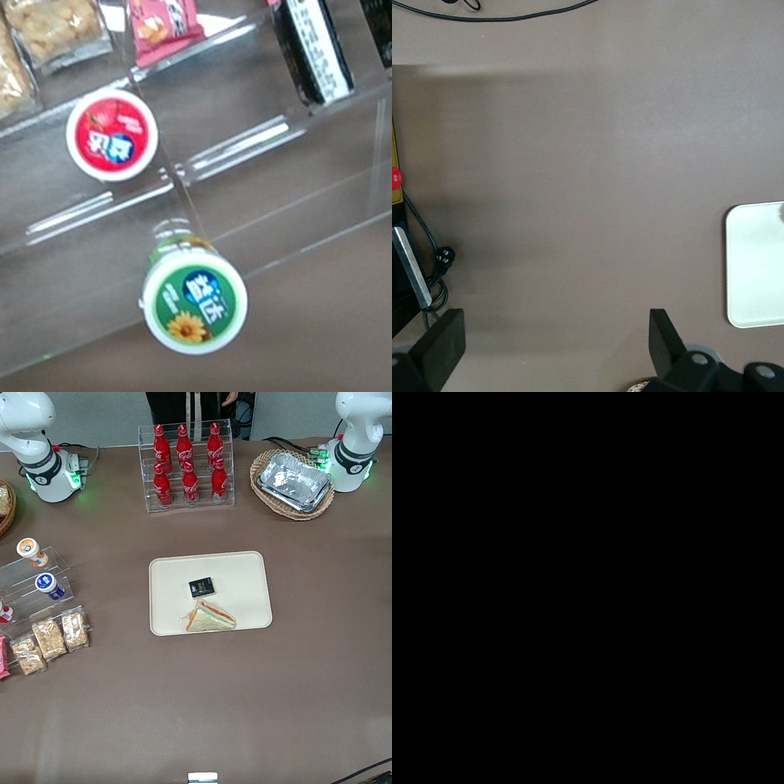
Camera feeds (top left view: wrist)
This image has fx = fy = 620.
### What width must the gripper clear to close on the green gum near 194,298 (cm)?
5.9

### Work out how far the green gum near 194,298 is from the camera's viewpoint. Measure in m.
0.322

